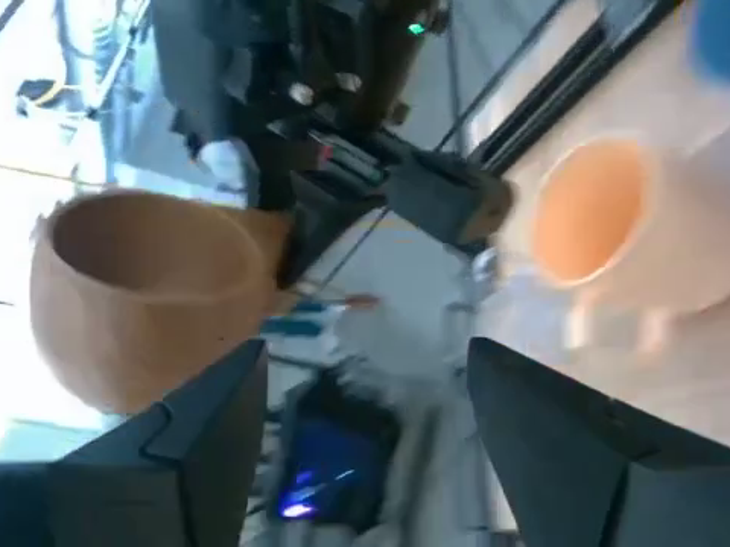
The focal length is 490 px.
From the viewpoint of this photo, the spot at (72,386) is 7.1 in away.
From the viewpoint of this photo, the spot at (598,462) is 2.6 in away.
From the viewpoint of this photo, the spot at (400,377) is 101.0 in away.
From the viewpoint of this photo, the spot at (189,333) is 7.1 in away.
From the viewpoint of this photo, the spot at (599,256) is 12.2 in away.
